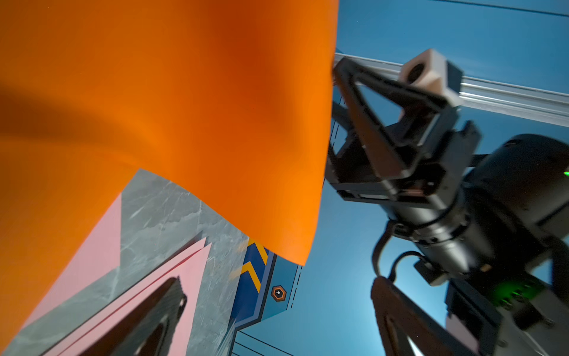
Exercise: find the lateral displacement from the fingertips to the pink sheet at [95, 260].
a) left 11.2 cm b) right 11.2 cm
a
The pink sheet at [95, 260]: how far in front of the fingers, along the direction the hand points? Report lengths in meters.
0.024 m.
